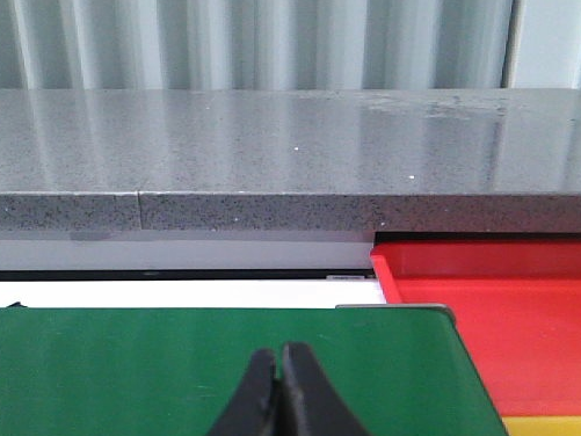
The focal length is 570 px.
Input: If you counted objects on each side of the photo's vertical midline, which side's count, right or left, would leave out the red tray @ [553, 314]?
Output: left
Input: Starting from the centre of the picture, which direction leads away from the red tray @ [553, 314], right or left?
Output: left
